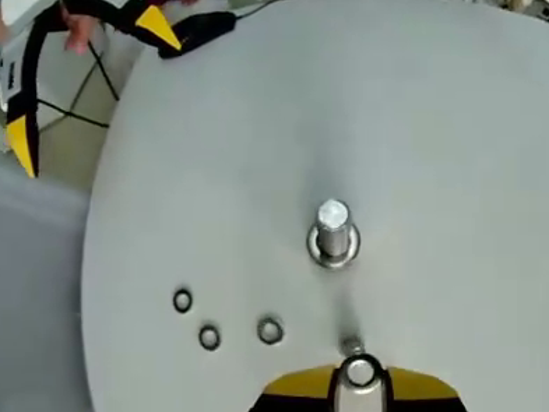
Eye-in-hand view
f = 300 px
### For this image, is point <479, 207> less than 10 centimeters away from the camera?
No.

### Please determine how far apart the small washer at pixel <362, 373> and point <479, 207> are. Roughly is fine.
17 centimeters.

### What's the camera's distance to the small washer at pixel <362, 373>? Roughly is fine.
11 centimeters.

